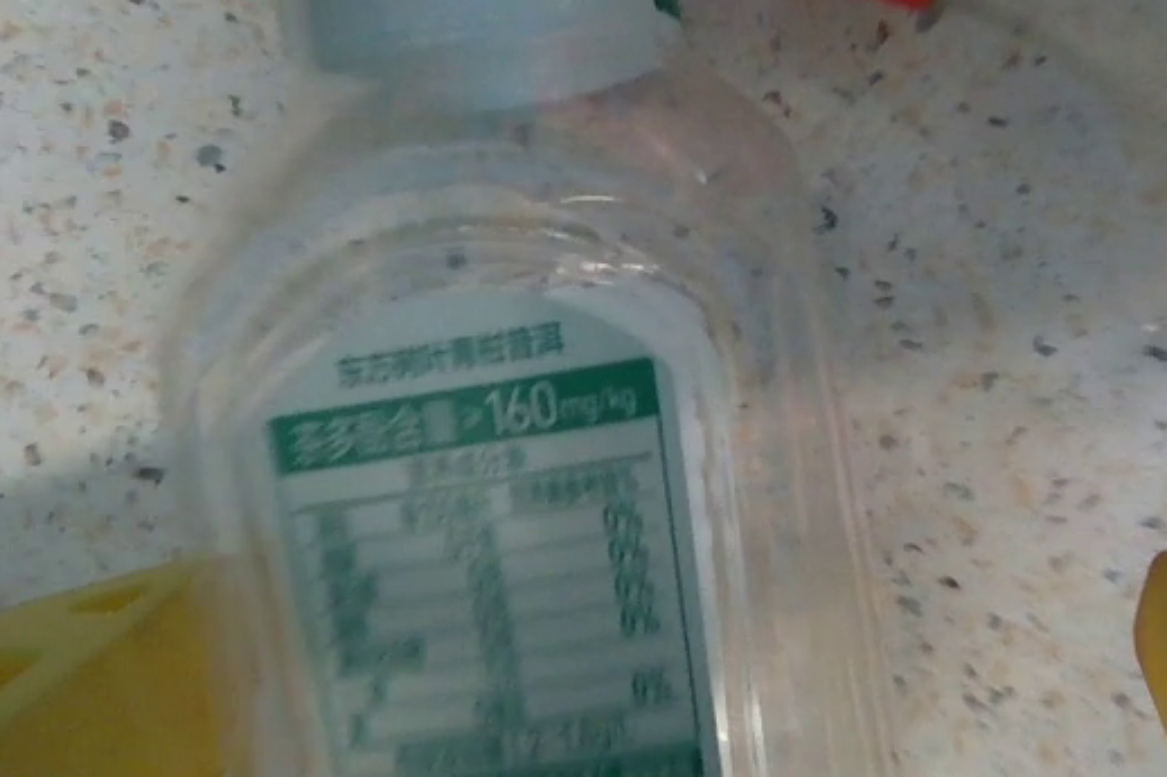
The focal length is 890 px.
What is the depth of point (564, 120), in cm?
11.5
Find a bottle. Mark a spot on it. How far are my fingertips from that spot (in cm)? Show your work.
Where the fingertips would meet: pixel (696, 599), depth ~ 9.3 cm
Bottle: pixel (503, 411), depth ~ 6.3 cm
Ahead = object depth - fingertip depth = 6.3 - 9.3 = -3.0 cm
Right of the fingertips ~ -1.4 cm
Down from the fingertips ~ -2.5 cm
Total distance = sqrt(ahead**2 + right**2 + down**2) = sqrt((-3.0)**2 + (-1.4)**2 + (-2.5)**2) = 4.1 cm
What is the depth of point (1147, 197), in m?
0.116
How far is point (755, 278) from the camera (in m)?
0.119
